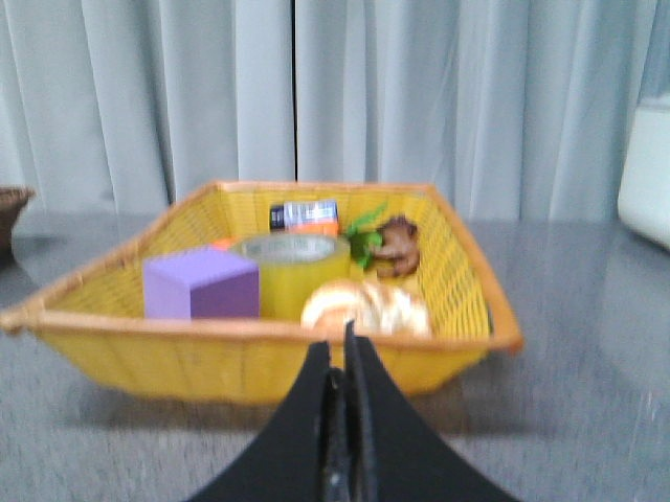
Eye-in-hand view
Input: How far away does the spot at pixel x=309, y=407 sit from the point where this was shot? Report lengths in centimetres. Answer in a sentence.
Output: From where the picture was taken, the spot at pixel x=309, y=407 is about 8cm away.
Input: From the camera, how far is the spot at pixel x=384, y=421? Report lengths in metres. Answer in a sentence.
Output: In this image, the depth of the spot at pixel x=384, y=421 is roughly 0.08m.
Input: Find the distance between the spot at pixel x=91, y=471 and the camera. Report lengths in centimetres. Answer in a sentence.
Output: Looking through the camera, the spot at pixel x=91, y=471 is about 28cm away.
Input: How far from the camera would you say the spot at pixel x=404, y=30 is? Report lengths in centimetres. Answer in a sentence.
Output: Measured from the camera, the spot at pixel x=404, y=30 is 70cm away.
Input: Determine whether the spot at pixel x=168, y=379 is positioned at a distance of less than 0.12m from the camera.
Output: no
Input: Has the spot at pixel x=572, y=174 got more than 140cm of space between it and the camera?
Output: no
